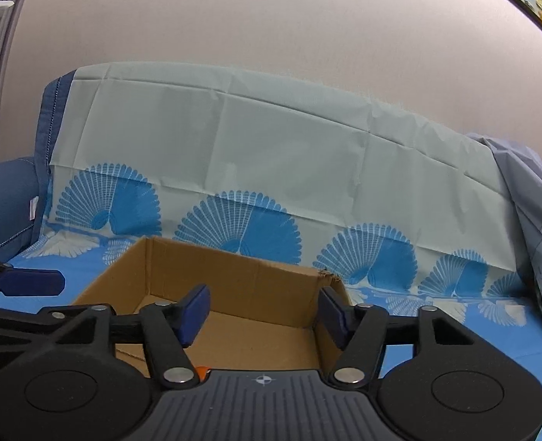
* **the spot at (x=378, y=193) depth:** 24.4 in
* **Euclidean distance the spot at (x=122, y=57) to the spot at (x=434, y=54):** 37.2 in
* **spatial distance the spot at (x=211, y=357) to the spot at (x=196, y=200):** 13.1 in
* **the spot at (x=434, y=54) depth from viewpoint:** 27.4 in
